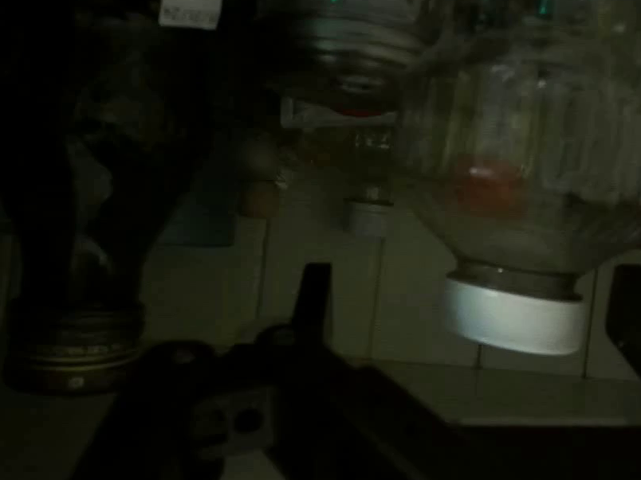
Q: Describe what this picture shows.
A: A dim, upside-down view of several capped bottles or jars in front of a pale tiled wall, with a dark gripper reaching in from the bottom edge.
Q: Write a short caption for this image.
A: Capped bottles seen upside down in dim light
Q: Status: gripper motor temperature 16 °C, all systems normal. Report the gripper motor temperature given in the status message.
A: The gripper motor temperature is 16 °C.
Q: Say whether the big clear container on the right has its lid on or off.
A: Its lid is on.
Q: The surface at (x=80, y=202) from the dark bottle seen at (x=101, y=175), distance in cm?
A: 0.9 cm.
